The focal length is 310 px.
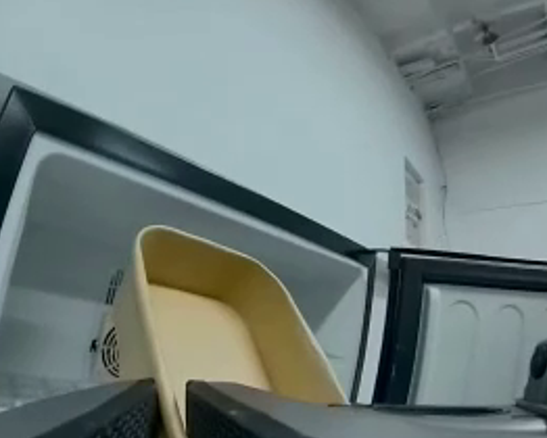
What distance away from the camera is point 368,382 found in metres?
0.36

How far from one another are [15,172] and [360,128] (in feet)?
5.40

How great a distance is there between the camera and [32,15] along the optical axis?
0.49m

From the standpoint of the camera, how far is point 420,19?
1960 mm

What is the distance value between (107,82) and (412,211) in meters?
2.03

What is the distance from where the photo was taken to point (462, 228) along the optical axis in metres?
2.61

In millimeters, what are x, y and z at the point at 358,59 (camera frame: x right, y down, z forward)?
(516, -900, 1752)

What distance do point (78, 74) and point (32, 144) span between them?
1.969 feet

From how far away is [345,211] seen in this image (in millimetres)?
1385

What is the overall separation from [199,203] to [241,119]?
2.611 ft

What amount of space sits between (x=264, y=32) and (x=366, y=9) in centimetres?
128.1

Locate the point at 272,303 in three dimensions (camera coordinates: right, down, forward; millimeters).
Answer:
(0, 53, 197)

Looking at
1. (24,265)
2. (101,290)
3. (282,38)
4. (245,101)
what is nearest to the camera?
(24,265)

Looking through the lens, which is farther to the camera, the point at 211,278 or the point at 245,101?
the point at 245,101

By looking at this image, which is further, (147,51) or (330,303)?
(147,51)

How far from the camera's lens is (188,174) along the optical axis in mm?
207

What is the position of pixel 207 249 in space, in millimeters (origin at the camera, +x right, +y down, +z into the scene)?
(-37, 18, 180)

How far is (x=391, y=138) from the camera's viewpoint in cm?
195.1

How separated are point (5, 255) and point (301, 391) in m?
0.17

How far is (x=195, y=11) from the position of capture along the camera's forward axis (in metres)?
0.85

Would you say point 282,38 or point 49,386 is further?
point 282,38

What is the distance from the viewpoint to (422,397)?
1.052ft

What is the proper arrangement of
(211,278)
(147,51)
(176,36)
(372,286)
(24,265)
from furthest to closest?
(176,36) > (147,51) > (372,286) > (24,265) > (211,278)
